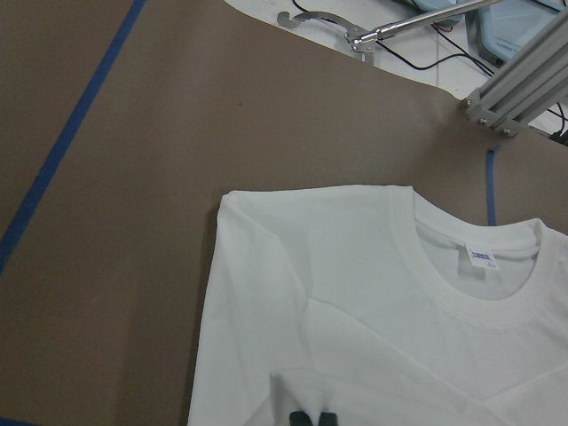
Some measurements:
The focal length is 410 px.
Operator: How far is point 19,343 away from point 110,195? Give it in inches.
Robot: approx. 4.6 inches
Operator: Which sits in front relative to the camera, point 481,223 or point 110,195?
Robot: point 110,195
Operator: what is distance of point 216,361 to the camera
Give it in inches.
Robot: approx. 11.3 inches
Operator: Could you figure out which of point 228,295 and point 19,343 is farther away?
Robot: point 228,295
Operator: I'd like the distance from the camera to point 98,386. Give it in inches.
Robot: approx. 10.2 inches
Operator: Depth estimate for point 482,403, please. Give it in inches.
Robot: approx. 13.2 inches
